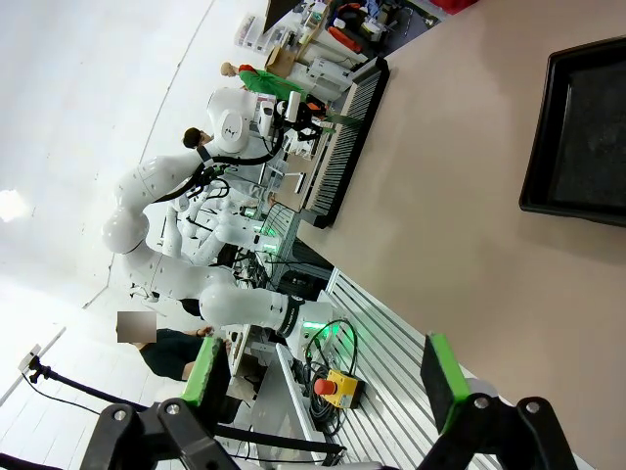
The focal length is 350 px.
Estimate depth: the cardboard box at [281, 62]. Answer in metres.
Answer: The distance from the camera to the cardboard box at [281, 62] is 4.510 m.
